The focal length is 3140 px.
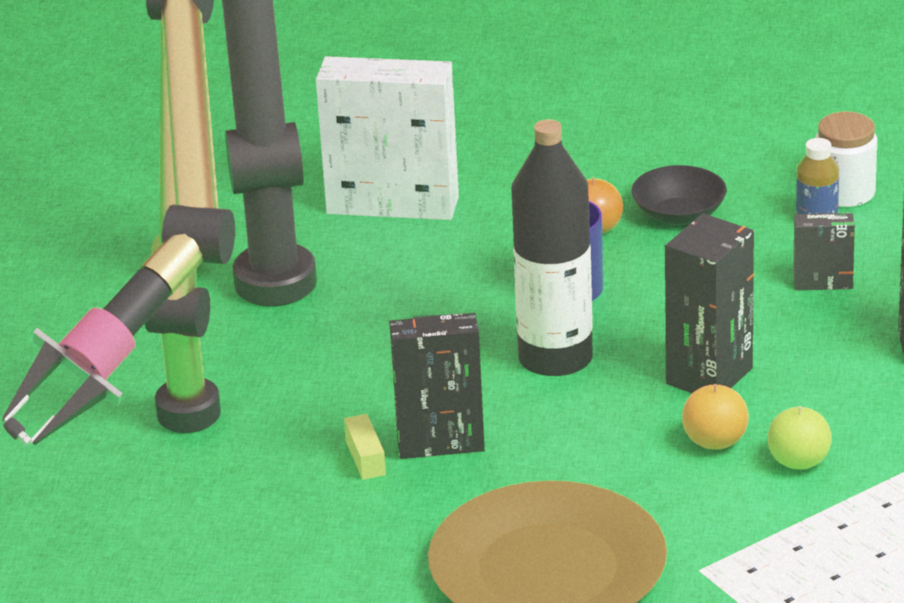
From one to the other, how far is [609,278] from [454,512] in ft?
1.712

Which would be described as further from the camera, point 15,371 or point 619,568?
point 15,371

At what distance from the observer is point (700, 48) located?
168.80 inches

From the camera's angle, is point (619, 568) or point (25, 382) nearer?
point (25, 382)

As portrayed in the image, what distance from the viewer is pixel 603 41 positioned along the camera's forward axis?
431.7 cm

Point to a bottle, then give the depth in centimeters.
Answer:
[551,258], 356.1 centimeters

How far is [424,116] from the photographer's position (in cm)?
386.9

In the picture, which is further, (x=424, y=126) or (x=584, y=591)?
(x=424, y=126)

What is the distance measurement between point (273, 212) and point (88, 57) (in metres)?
0.703

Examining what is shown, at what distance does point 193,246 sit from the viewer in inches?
124.68

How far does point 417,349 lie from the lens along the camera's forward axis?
344.8 cm

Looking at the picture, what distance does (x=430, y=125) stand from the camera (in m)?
3.875

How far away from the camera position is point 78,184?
13.327ft

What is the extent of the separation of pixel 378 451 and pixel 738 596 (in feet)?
1.481

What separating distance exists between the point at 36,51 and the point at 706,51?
92.9cm

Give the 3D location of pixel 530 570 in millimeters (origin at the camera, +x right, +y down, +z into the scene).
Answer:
(83, 287, 3344)

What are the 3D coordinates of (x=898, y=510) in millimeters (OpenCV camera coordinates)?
(485, 227, 3409)

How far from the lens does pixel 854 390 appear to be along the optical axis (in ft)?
11.807
